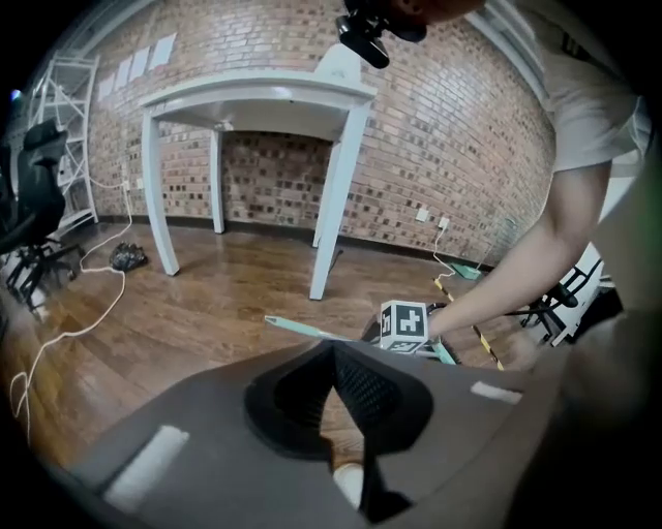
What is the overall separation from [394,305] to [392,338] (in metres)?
0.053

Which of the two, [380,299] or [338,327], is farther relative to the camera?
[380,299]

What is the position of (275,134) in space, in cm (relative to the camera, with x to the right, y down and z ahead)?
(-32.3, -77.4, 75.7)

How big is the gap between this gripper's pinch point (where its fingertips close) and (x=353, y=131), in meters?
0.483

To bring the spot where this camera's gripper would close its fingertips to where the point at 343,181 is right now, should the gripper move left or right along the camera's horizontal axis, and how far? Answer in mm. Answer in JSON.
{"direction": "right", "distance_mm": 35}

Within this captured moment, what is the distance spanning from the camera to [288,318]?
55.7 cm

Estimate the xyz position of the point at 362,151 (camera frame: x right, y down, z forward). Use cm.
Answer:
(21.1, -70.6, 85.1)

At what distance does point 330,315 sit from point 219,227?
0.975 metres

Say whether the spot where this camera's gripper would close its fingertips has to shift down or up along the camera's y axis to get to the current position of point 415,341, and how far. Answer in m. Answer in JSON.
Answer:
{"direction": "down", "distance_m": 0.069}

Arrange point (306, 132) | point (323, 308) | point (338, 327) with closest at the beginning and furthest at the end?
1. point (338, 327)
2. point (323, 308)
3. point (306, 132)

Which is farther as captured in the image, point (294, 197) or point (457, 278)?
point (457, 278)

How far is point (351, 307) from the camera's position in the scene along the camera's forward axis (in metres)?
0.673

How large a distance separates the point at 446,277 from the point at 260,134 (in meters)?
1.707

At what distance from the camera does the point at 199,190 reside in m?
0.863

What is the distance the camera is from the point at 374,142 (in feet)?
2.688

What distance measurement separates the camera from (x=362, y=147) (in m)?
0.836

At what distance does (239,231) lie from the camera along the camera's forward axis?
3.472ft

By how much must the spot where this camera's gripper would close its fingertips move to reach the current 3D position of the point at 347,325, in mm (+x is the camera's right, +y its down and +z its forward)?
(62, 195, 472)

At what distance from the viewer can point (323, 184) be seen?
950mm

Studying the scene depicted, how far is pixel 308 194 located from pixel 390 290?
789 mm

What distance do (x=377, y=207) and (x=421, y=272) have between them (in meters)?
0.607

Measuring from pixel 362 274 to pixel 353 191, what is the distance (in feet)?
1.826

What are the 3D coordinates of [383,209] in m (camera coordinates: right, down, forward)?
(0.393, -0.390, 1.067)

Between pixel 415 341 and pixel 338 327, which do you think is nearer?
pixel 415 341

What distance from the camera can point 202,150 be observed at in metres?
0.723

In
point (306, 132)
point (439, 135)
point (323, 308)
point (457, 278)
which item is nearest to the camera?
point (323, 308)

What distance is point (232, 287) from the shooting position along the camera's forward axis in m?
0.618
